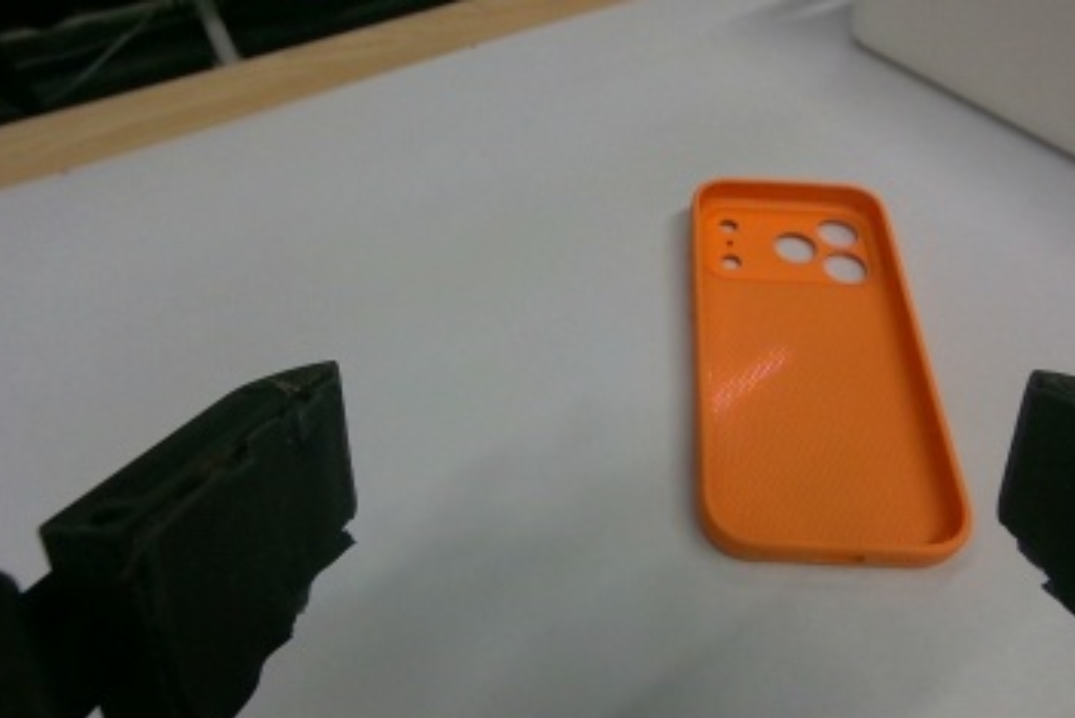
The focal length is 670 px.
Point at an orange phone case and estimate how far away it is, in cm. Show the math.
Pixel: (813, 368)
Edges: (693, 376), (928, 369)
Apparent size = sqrt((928 - 693)**2 + (376 - 369)**2) = 235 px
True size ~ 7.8 cm
Depth = focal length * true size / apparent size = 670 * 7.8 / 235 = 22.2 cm
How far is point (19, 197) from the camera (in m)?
0.277
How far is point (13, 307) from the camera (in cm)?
23.7
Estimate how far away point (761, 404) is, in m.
0.212
